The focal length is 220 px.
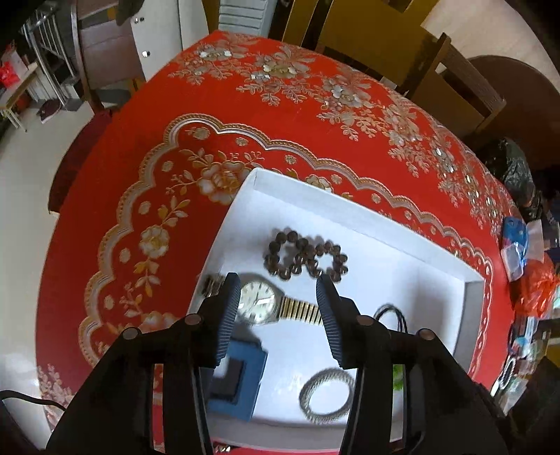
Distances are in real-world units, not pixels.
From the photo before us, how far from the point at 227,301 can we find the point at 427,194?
284 millimetres

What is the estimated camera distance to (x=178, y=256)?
0.523 ft

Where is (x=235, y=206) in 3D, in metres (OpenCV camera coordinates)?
(-0.029, -0.016, 0.148)

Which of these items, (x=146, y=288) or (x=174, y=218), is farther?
(x=174, y=218)

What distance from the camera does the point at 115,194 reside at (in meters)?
0.16

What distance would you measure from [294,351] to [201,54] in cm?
39.4

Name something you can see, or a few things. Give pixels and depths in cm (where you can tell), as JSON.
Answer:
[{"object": "blue box", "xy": [238, 380]}, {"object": "white tray", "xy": [366, 214], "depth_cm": 17.0}, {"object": "black cord", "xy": [390, 317]}, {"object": "silver bracelet", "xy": [327, 390]}, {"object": "gold-band watch", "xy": [260, 302]}]

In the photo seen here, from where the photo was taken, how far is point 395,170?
0.773ft

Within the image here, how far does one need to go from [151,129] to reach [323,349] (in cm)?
27.0

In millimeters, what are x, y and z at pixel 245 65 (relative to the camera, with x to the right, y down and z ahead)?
(-45, -229, 236)

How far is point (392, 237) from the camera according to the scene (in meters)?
0.19

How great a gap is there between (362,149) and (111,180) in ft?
0.91

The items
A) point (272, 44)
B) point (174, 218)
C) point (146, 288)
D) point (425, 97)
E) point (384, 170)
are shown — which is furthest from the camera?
point (425, 97)

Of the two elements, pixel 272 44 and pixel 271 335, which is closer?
pixel 271 335

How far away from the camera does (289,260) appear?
6.82 inches

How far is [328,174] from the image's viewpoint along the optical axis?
209mm

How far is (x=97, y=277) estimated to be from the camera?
13.7 cm

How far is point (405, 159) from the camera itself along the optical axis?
0.25 meters
